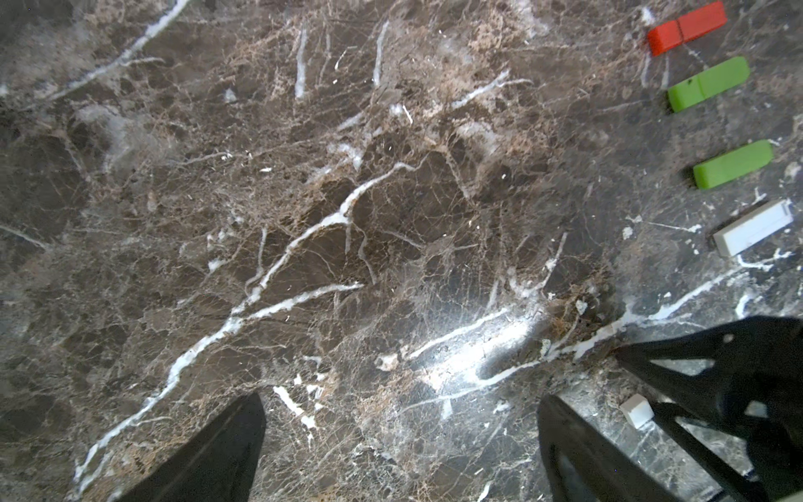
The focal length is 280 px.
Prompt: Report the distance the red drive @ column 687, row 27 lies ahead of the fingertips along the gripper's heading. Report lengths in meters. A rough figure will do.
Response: 0.18 meters.

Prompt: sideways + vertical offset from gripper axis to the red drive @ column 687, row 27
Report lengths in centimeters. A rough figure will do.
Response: 21 centimeters to the right; 13 centimeters up.

